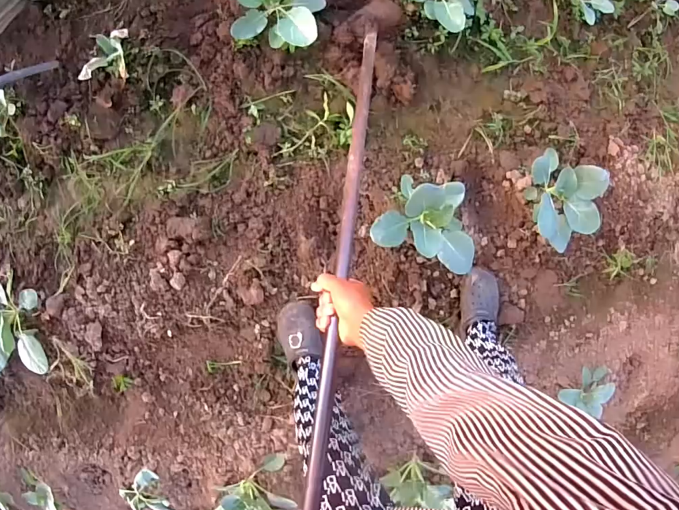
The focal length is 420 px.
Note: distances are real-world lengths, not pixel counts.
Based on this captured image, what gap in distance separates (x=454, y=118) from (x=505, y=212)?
0.27m

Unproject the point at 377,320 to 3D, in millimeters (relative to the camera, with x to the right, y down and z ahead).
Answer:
(46, 79, 499)

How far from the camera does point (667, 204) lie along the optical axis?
0.96 meters

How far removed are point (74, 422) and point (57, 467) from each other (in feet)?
0.61

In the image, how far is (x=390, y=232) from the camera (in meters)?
0.89

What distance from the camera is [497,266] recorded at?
1.03 meters

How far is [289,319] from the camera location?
3.414 ft

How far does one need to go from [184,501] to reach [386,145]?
3.930 feet

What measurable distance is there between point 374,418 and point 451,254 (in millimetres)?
496

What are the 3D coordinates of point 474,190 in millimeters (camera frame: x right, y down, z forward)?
(344, -167, 1015)

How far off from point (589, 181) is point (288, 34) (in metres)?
0.74

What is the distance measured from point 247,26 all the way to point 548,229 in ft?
2.70

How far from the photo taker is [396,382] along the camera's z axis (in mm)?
440

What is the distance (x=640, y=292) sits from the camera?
3.528 ft

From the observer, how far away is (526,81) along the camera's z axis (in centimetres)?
98.7

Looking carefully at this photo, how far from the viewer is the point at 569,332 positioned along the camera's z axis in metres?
1.07

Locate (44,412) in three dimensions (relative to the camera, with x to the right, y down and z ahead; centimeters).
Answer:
(-98.5, 50.8, 105.2)

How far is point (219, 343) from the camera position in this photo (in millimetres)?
1072
